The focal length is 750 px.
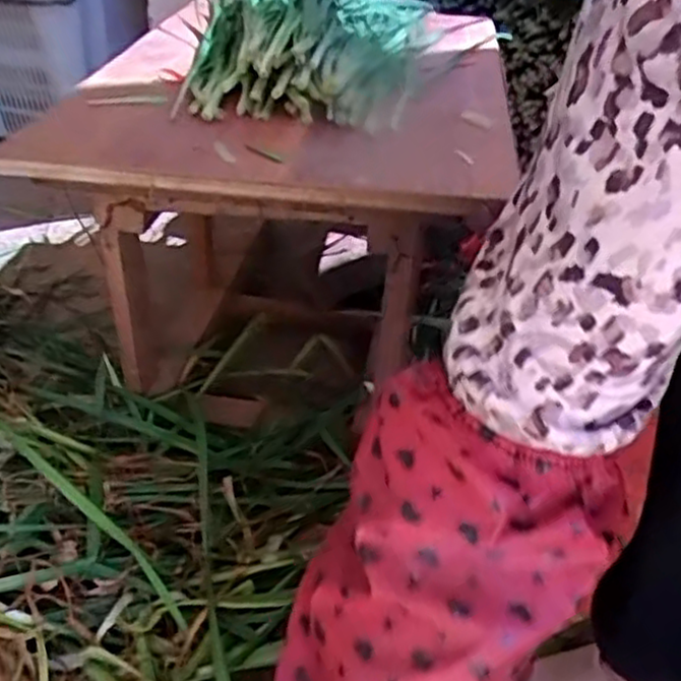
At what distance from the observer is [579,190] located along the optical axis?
0.824 feet

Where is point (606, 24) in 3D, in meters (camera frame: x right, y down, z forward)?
(0.084, -0.099, 0.237)

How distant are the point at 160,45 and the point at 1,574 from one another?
1.705ft

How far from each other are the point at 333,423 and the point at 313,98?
288mm

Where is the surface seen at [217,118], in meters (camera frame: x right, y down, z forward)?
(-0.098, -0.176, 0.597)

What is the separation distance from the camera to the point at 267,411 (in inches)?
28.24

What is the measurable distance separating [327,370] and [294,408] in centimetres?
6.5

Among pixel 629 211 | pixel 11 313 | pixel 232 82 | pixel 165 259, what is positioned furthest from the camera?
pixel 165 259

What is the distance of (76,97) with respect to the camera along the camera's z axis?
62.4cm

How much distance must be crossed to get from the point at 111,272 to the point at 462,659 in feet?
1.517

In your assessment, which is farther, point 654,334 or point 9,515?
point 9,515

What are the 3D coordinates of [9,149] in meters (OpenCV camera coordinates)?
(-0.230, -0.133, 0.523)

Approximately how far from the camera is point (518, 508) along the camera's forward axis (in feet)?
0.949

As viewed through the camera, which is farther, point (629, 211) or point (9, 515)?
point (9, 515)

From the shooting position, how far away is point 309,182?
521 mm

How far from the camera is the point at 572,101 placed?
25.1 centimetres

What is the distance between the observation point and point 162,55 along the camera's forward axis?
73.5 cm

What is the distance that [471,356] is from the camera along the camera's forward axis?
0.294 m

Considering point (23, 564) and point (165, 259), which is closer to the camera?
point (23, 564)

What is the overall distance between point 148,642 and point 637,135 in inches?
17.61

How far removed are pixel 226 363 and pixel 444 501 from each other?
18.47 inches

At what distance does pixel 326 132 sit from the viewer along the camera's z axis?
1.942 feet

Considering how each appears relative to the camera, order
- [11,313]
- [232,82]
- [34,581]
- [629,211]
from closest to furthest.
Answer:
[629,211] → [34,581] → [232,82] → [11,313]
